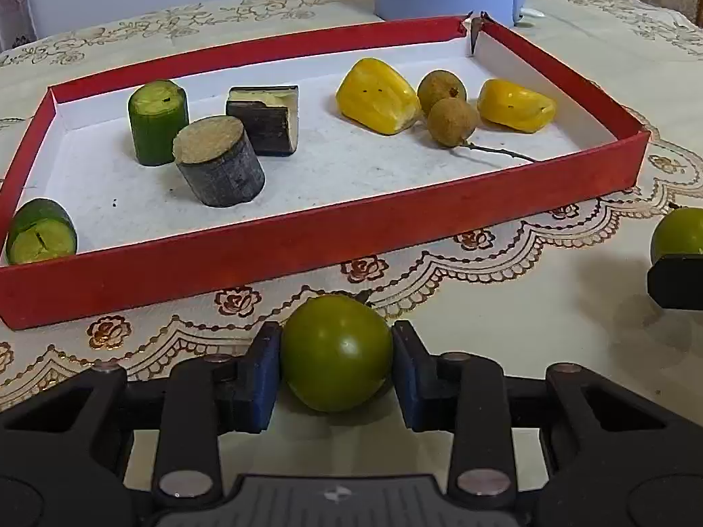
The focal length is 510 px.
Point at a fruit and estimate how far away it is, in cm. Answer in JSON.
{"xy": [334, 344], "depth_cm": 13.5}
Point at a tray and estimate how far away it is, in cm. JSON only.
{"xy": [379, 200], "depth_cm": 18.8}
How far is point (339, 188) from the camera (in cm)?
24.8
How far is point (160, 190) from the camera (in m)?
0.249
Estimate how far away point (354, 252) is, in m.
0.204
